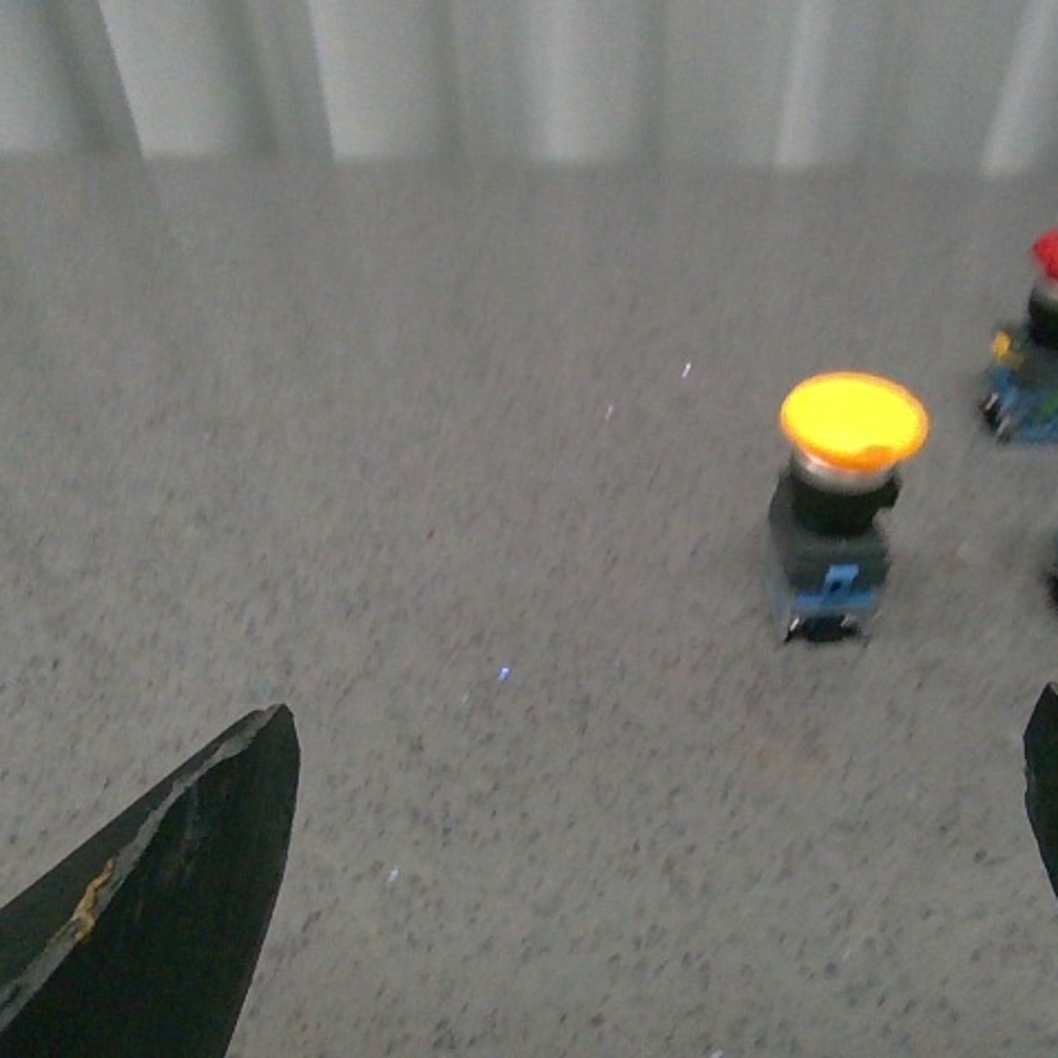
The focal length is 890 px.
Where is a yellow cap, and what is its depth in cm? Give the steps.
Pixel: (855, 421)
Opposite edges: (780, 421), (928, 421)
Span in pixels = 928 - 780 = 148 px
Actual span ≈ 3.9 cm
Depth = focal length * actual span / span in pixels = 890 * 3.9 / 148 = 23.5 cm
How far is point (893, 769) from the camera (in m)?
0.234
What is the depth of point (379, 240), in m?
0.530
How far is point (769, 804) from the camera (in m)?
0.227
